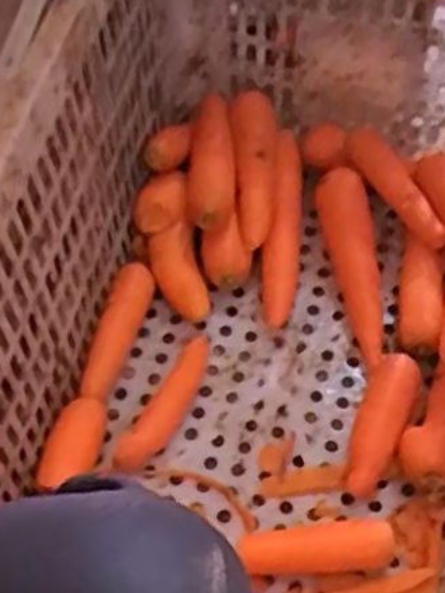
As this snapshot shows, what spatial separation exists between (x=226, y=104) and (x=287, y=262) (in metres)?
0.14

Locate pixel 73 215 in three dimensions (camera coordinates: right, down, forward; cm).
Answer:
(-10.3, -5.5, 66.8)

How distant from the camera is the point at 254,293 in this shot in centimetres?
79.0

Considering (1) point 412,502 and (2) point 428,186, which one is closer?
(1) point 412,502

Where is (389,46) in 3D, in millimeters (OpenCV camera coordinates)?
(131, -194, 750)

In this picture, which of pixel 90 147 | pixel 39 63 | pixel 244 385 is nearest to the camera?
pixel 39 63

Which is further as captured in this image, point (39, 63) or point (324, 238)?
point (324, 238)

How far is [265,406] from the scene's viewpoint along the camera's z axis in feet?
2.46

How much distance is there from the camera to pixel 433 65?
75.8 cm

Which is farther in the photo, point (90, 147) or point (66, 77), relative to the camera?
point (90, 147)

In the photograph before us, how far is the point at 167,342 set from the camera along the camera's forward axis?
0.78 metres

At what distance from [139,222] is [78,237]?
10.2 cm

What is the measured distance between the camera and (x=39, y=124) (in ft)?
1.87

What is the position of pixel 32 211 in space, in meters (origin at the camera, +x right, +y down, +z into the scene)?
(-0.116, -0.051, 0.593)

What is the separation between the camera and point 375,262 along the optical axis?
0.78 m

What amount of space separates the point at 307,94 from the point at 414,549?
0.39 meters

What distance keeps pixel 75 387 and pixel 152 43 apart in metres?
0.27

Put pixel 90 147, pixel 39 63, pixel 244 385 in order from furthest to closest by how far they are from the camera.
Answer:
pixel 244 385 → pixel 90 147 → pixel 39 63

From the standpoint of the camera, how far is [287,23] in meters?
0.77

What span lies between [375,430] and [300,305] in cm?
13.9

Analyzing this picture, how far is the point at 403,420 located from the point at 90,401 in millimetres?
245

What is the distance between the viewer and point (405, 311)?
2.532 ft

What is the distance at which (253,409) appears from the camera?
748mm
